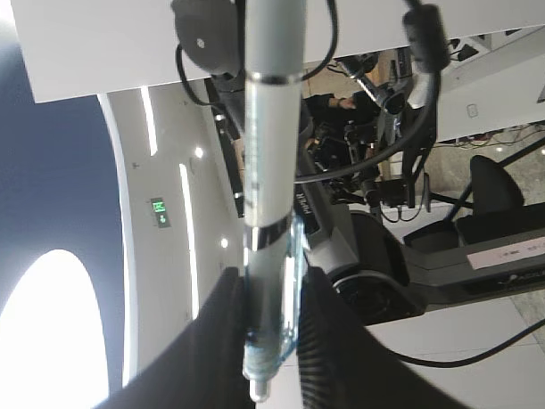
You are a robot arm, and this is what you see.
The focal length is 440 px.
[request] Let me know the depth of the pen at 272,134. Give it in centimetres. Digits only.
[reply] 9.4
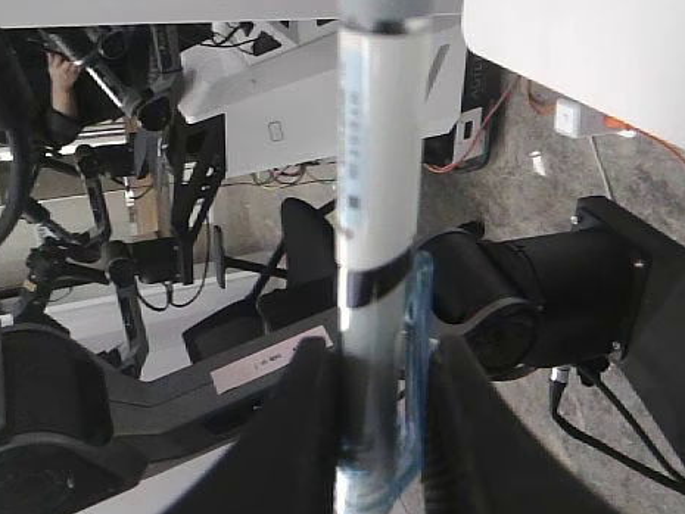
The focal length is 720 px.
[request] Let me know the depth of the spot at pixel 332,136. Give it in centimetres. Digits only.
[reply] 177.8
